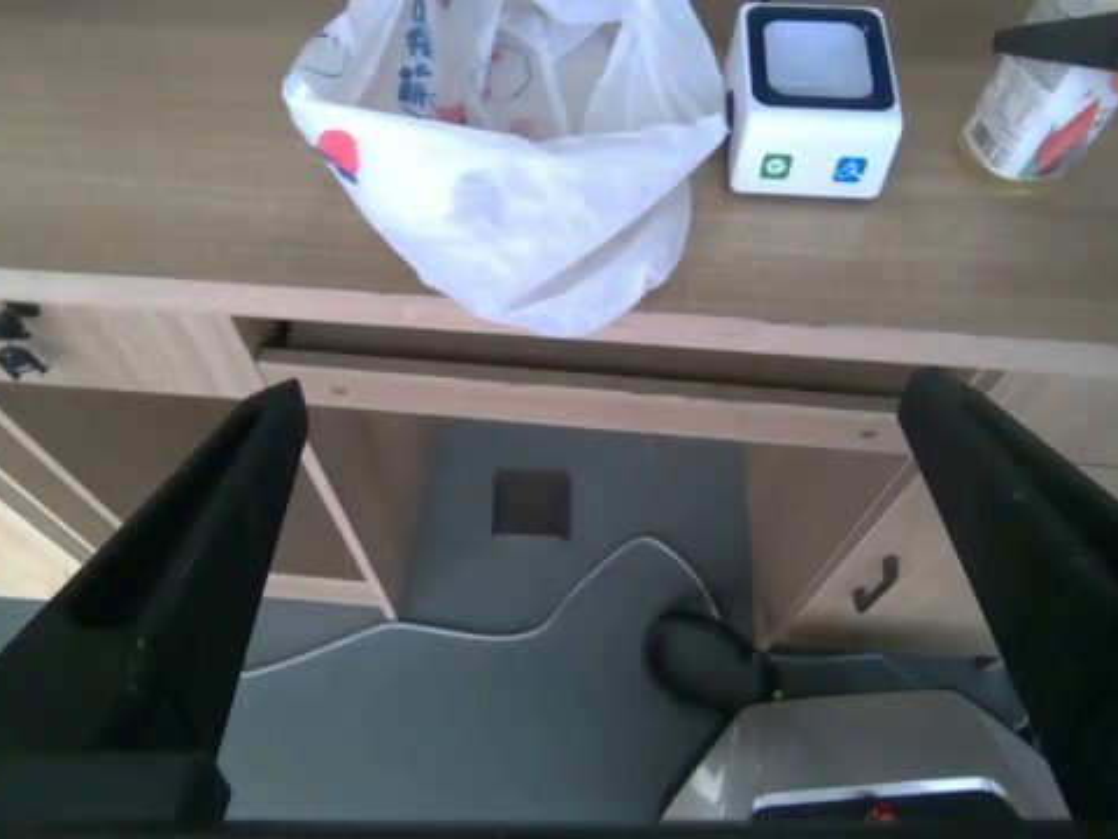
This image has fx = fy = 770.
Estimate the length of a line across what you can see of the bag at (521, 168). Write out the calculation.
Real size ≈ 21.0 cm
Edge pixels: (329, 168), (695, 168)
Size in the image = 695 − 329 = 366 px
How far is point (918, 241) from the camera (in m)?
0.483
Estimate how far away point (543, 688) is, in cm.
103.8
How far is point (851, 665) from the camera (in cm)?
104.3
